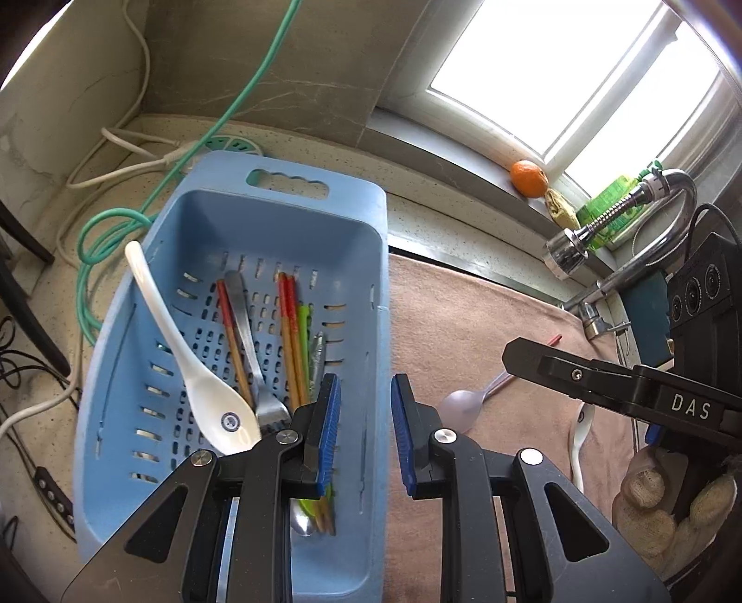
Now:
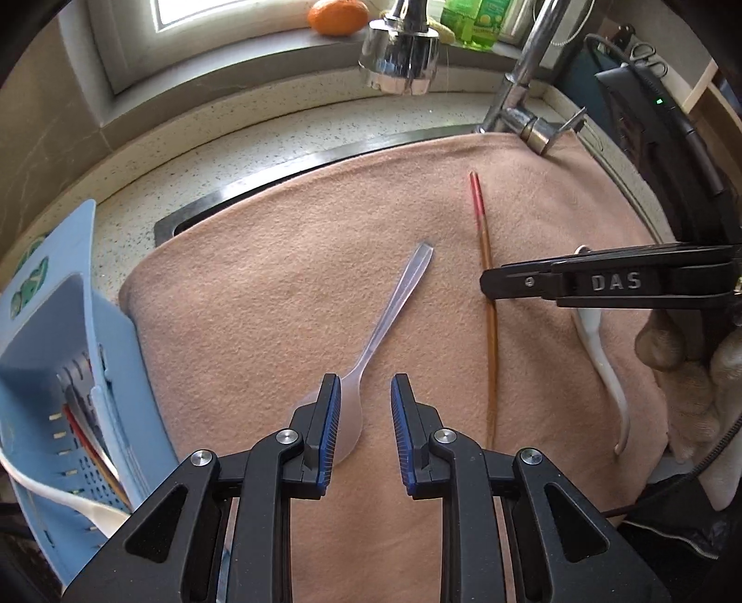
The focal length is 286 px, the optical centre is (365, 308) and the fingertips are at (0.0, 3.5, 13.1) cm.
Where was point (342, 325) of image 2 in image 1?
[480, 369]
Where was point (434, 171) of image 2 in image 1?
[537, 320]
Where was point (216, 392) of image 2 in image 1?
[411, 362]
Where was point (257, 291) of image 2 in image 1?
[449, 325]
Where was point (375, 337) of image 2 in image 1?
[491, 385]
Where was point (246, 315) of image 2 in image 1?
[440, 333]
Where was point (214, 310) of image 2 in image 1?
[425, 318]
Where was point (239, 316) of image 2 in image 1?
[437, 331]
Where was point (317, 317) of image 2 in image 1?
[471, 358]
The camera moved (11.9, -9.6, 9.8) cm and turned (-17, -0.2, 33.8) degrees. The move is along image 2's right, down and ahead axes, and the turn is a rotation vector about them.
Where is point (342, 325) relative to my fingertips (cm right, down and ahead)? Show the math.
Match in image 1: (480, 369)
Lens distortion: too large to triangulate
Estimated depth: about 15.8 cm
Right of the camera = (x - centre x) * depth / focal length = (342 - 365) * 15.8 / 286 = -1.3 cm
Down from the camera = (y - centre y) * depth / focal length = (325 - 308) * 15.8 / 286 = 0.9 cm
Offset = (right, down, depth) - fingertips = (-1.3, 0.9, 15.8) - (0.0, 3.5, 13.1) = (-1.3, -2.6, 2.7) cm
Would closing now pinch that exact spot? no
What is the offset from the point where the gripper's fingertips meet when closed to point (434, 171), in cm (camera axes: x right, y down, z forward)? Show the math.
Match in image 1: (537, 320)
Lens distortion: too large to triangulate
Estimated depth: about 20.8 cm
Right of the camera: about 5.6 cm
Down from the camera: about -11.2 cm
Offset = (right, down, depth) - fingertips = (5.6, -11.2, 20.8) - (0.0, 3.5, 13.1) = (5.6, -14.7, 7.7) cm
Would closing now pinch that exact spot? no
